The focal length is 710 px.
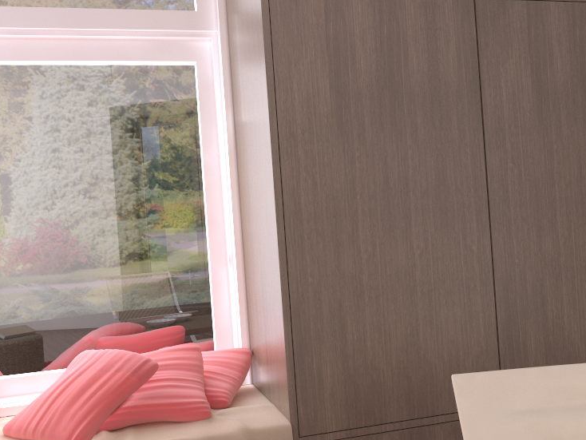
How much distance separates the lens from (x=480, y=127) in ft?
7.41

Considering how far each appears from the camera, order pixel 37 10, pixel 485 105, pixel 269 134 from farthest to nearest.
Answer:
pixel 37 10 > pixel 485 105 > pixel 269 134

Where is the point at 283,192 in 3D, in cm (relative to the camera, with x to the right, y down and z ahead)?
(-3, -8, 210)

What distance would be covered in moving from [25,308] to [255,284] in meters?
0.85

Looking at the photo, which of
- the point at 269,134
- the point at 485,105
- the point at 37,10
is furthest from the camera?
the point at 37,10

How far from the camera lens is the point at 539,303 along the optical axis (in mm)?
2290

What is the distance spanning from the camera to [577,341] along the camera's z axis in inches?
91.4

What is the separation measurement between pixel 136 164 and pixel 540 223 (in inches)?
58.3

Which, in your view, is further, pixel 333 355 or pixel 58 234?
pixel 58 234

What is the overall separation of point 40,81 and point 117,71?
275 mm

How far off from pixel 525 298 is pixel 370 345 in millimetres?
555

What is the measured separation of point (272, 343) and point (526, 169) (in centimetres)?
100

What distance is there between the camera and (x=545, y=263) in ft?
7.55

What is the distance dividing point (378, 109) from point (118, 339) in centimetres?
130

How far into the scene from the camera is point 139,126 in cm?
271

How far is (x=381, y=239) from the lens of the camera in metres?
2.16

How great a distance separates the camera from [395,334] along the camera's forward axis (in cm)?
217

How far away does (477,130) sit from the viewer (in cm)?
226

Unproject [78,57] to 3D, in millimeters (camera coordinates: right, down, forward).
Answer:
(-784, -596, 2647)

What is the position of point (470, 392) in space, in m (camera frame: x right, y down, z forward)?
(0.37, 0.36, 1.46)

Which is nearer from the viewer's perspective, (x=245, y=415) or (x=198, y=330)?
(x=245, y=415)

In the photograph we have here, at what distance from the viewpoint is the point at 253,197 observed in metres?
2.40

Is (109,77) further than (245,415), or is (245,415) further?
(109,77)
